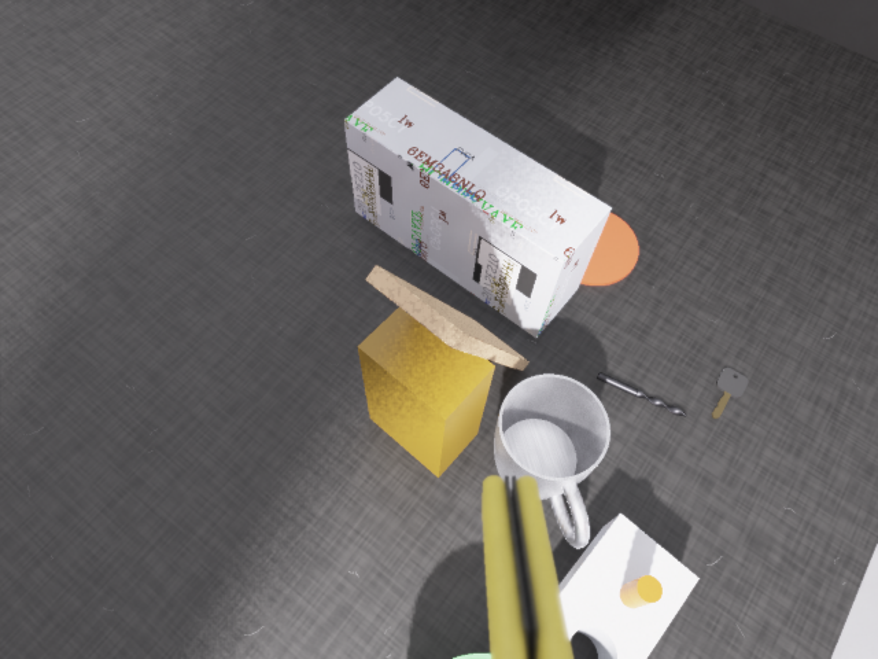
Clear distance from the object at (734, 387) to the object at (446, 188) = 13.9 centimetres
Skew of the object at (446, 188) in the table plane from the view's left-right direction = 39 degrees
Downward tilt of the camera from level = 62 degrees
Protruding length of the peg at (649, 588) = 3.7 centimetres
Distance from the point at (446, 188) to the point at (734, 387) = 28.9 centimetres
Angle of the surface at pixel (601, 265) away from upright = 90 degrees
